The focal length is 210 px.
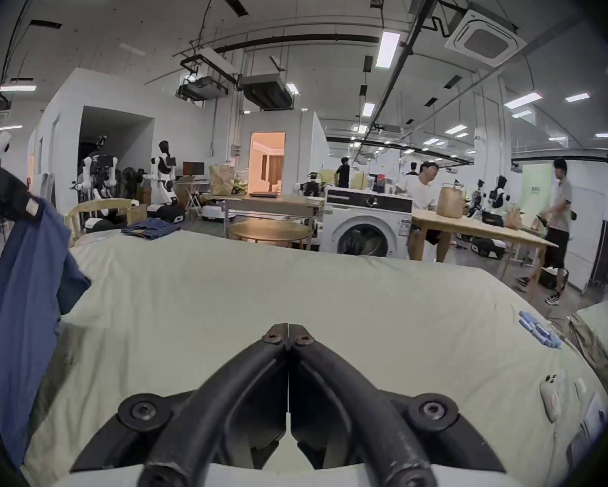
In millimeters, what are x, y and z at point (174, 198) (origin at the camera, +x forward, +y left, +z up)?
(3252, 2362, 807)

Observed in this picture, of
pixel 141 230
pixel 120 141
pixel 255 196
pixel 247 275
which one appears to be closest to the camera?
pixel 247 275

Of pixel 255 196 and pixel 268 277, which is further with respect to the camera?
pixel 255 196

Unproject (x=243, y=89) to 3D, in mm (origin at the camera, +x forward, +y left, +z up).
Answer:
(4246, 1499, 3973)

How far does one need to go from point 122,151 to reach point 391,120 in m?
9.610

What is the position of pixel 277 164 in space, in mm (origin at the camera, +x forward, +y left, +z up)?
(6634, 871, 2667)

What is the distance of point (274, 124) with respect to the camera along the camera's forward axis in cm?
569.4

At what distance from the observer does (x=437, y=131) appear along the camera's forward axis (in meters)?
6.418

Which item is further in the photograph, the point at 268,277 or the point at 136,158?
the point at 136,158

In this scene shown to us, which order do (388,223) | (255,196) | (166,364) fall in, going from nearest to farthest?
(166,364) → (388,223) → (255,196)

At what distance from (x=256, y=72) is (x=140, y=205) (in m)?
6.030

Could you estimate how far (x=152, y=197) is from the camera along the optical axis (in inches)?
153.55

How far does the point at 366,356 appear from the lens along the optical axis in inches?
14.00

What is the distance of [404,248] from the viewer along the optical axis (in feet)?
4.265

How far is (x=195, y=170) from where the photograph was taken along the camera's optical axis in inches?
187.54

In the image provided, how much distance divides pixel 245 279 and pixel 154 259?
373 millimetres

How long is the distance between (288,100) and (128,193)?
4.945 m

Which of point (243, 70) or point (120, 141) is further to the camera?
point (243, 70)

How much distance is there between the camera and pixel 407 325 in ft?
1.473

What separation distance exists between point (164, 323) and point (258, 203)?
125.2cm

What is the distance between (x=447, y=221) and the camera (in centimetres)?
121.6

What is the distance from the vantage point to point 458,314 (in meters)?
0.480

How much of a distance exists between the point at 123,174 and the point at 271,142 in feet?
15.111
